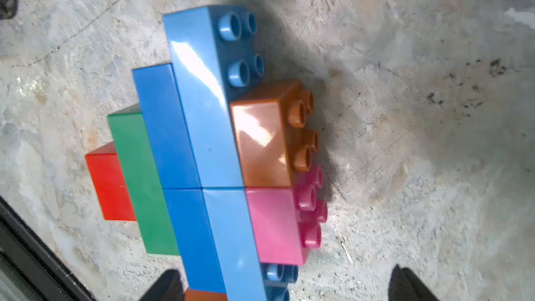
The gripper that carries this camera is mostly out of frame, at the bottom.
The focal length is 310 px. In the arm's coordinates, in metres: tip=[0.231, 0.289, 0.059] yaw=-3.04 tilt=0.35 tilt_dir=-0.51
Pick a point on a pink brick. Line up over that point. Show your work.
Pink brick: at (288, 212)
Going straight down, the gripper lands at: (297, 235)
Error right in the image ≈ -0.003 m
Error up in the image ≈ 0.008 m
Image right, in the arm's axes = (cos(yaw), sin(yaw)) = (cos(-3.04), sin(-3.04)) = (-0.995, -0.101)
Image up, in the arm's axes = (-sin(yaw), cos(yaw)) = (0.101, -0.995)
Move = error right · image right + error up · image up = -0.003 · (-0.995, -0.101) + 0.008 · (0.101, -0.995) = (0.004, -0.008) m
New position = tip + move = (0.231, 0.289) + (0.004, -0.008) = (0.235, 0.281) m
Length of the move = √(0.004² + (-0.008)²) = 0.009 m
Lined up before the move (within 0.02 m)? 0.009 < 0.02, so yes
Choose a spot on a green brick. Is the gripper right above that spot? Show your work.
Green brick: at (127, 121)
Going straight down, the gripper lands at: (297, 235)
Error right in the image ≈ -0.071 m
Error up in the image ≈ 0.034 m
Image right, in the arm's axes = (cos(yaw), sin(yaw)) = (cos(-3.04), sin(-3.04)) = (-0.995, -0.101)
Image up, in the arm's axes = (-sin(yaw), cos(yaw)) = (0.101, -0.995)
Move = error right · image right + error up · image up = -0.071 · (-0.995, -0.101) + 0.034 · (0.101, -0.995) = (0.074, -0.027) m
New position = tip + move = (0.231, 0.289) + (0.074, -0.027) = (0.305, 0.262) m
Length of the move = √(0.074² + (-0.027)²) = 0.079 m
Lined up (within 0.02 m)? 0.079 ≥ 0.02, so no
